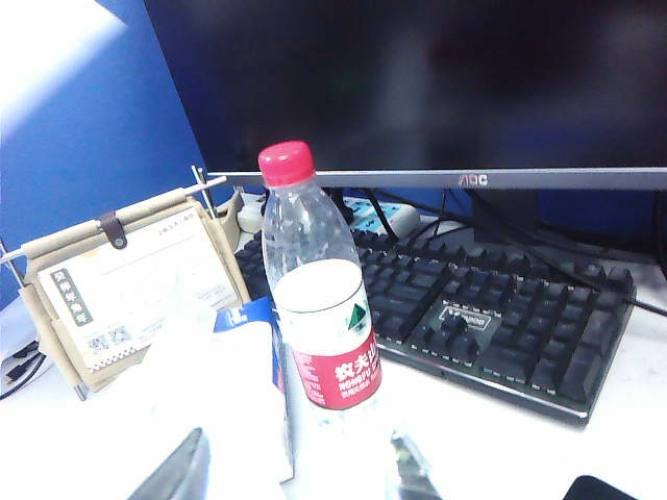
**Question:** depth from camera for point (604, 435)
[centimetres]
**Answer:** 32.7

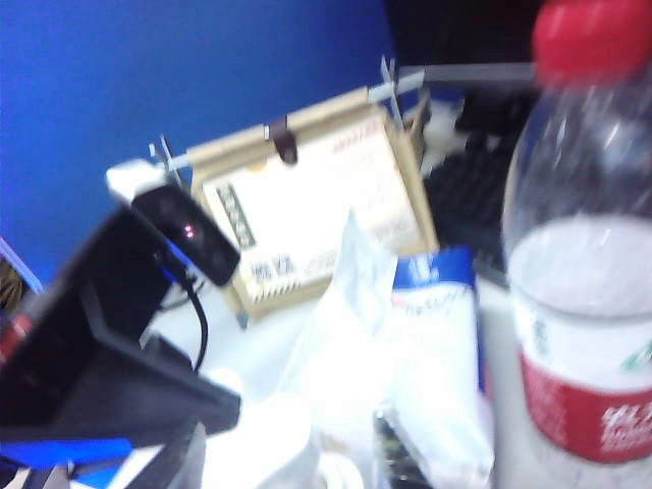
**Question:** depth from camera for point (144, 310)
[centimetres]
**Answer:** 22.3

